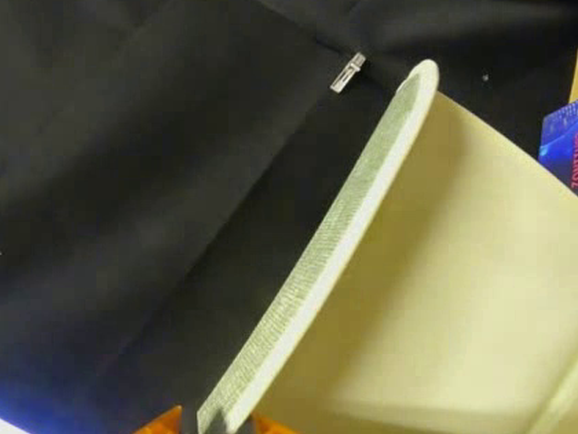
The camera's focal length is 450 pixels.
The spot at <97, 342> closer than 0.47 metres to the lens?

No.

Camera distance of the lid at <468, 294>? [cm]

19.7

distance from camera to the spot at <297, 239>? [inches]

34.5

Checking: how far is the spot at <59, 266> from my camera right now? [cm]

75.9

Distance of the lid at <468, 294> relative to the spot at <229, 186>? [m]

0.696

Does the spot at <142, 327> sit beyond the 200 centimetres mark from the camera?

No.

